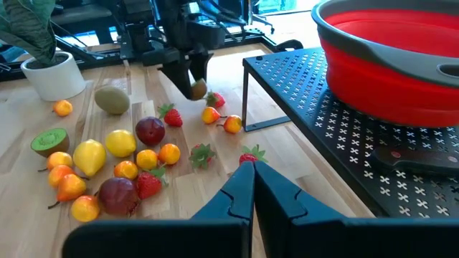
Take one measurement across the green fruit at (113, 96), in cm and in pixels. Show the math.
True size ≈ 4.9 cm
Opposite edges: (106, 111), (118, 88)
Size in the image = sqrt((118 - 106)^2 + (111 - 88)^2) = 26 px
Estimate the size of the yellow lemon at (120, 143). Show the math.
True size ≈ 4.5 cm
Opposite edges: (105, 143), (135, 143)
Size in the image = 135 - 105 = 30 px
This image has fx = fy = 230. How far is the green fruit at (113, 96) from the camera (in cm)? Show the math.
Depth = focal length * true size / size in the image = 230 * 4.9 / 26 = 43.3 cm
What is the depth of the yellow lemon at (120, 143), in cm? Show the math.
Depth = focal length * true size / size in the image = 230 * 4.5 / 30 = 34.5 cm
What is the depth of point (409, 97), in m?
0.18
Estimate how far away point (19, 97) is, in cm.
52.2
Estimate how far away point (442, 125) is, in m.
0.20
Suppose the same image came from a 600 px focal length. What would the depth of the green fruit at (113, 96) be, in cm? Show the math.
Depth = focal length * true size / size in the image = 600 * 4.9 / 26 = 113.1 cm
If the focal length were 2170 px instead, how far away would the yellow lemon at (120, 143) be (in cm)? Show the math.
Depth = focal length * true size / size in the image = 2170 * 4.5 / 30 = 325.5 cm
